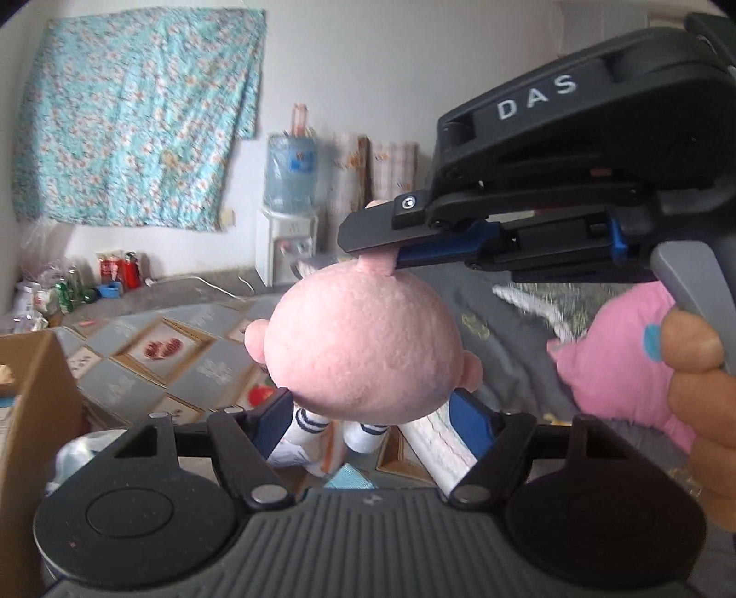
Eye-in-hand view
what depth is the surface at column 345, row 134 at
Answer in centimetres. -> 152.3 cm
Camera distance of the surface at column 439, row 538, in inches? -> 2.0 in
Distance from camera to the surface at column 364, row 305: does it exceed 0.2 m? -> Nope
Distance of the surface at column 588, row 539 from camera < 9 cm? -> Yep
